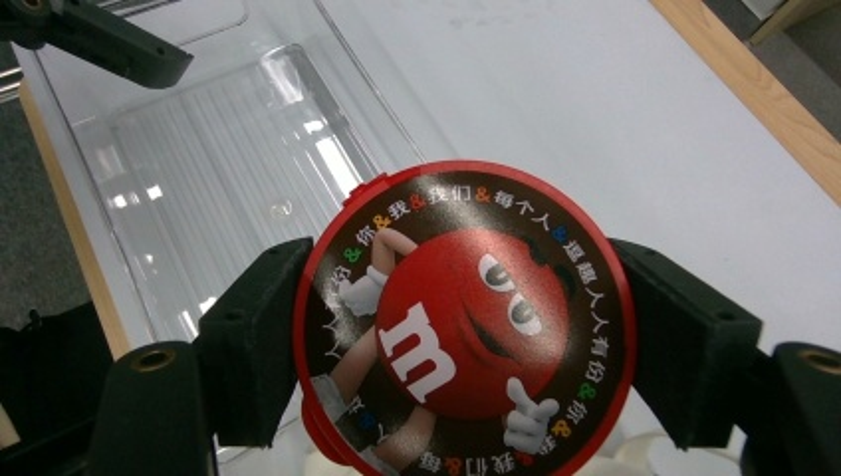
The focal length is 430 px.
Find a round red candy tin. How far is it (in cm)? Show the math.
Location: (465, 344)
Endpoints: (296, 318), (631, 318)
Size in pixels = 631 − 296 = 335 px
Physical size ≈ 5.6 cm
Depth = focal length × physical size / size in pixels = 430 × 5.6 / 335 = 7.2 cm
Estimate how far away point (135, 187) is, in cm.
28.8
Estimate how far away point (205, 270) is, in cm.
27.3
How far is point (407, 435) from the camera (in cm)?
7.1
